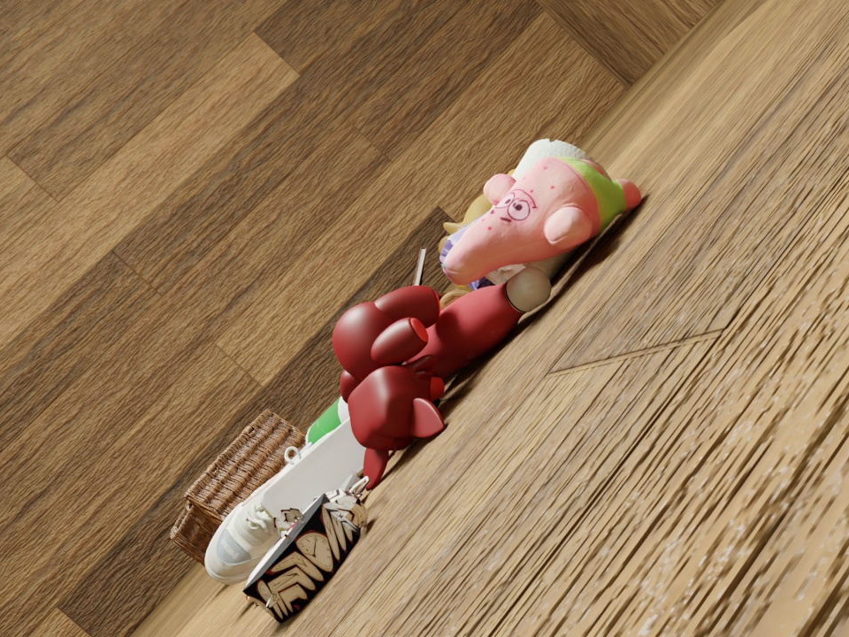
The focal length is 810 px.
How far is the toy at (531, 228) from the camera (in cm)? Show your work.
Opposite edges: (443, 260), (640, 194)
Physical span across the view ≈ 22.8 cm
Span in pixels = √((640 - 443)² + (260 - 194)²) = 208 px
Depth = focal length × physical span / span in pixels = 810 × 22.8 / 208 = 88.8 cm
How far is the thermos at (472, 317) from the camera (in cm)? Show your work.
Opposite edges: (413, 361), (545, 273)
Physical span across the view ≈ 18.5 cm
Span in pixels = √((545 - 413)² + (361 - 273)²) = 159 px
Depth = focal length × physical span / span in pixels = 810 × 18.5 / 159 = 94.2 cm
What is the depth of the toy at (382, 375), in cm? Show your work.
Opposite edges: (347, 310), (377, 485)
Physical span across the view ≈ 20.0 cm
Span in pixels = √((377 - 347)² + (485 - 310)²) = 178 px
Depth = focal length × physical span / span in pixels = 810 × 20.0 / 178 = 91.0 cm
